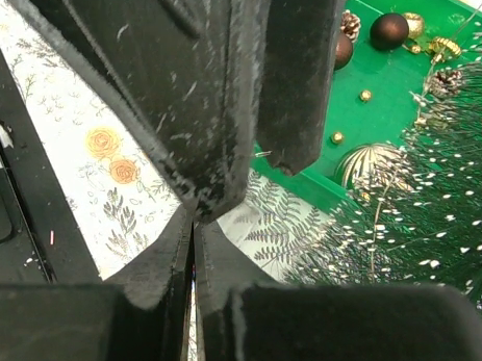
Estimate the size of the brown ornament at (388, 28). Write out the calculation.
Actual size ~ 4.5 cm
Edge pixels: (386, 13), (392, 48)
Size in the image = sqrt((392 - 386)**2 + (48 - 13)**2) = 36 px
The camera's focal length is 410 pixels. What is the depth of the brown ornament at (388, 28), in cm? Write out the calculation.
Distance = focal length * actual size / size in the image = 410 * 4.5 / 36 = 51.2 cm
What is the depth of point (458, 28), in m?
0.550
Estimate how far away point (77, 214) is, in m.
0.382
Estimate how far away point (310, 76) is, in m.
0.116
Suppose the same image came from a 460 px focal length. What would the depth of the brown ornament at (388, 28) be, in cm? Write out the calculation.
Distance = focal length * actual size / size in the image = 460 * 4.5 / 36 = 57.5 cm
